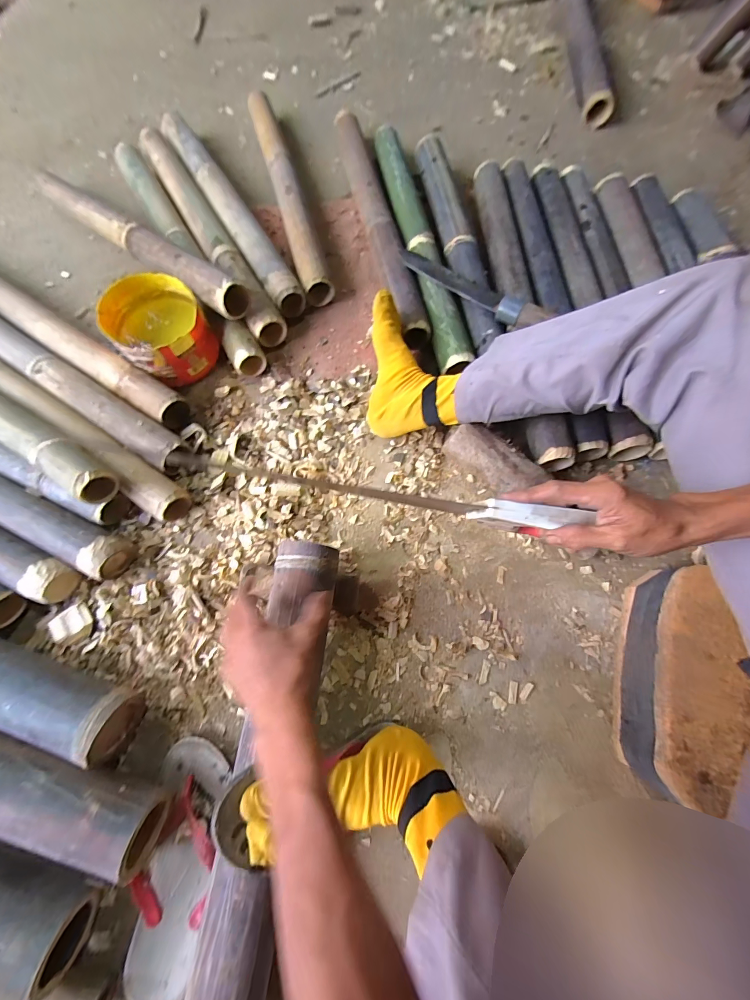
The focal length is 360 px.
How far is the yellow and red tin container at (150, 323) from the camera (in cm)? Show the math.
Edge pixels: (114, 281), (208, 374)
Real size: about 22.8 cm
Size in pixels = sqrt((208 - 114)^2 + (374 - 281)^2) = 132 px
Distance from the camera = focal length * real size / size in pixels = 360 * 22.8 / 132 = 62.2 cm
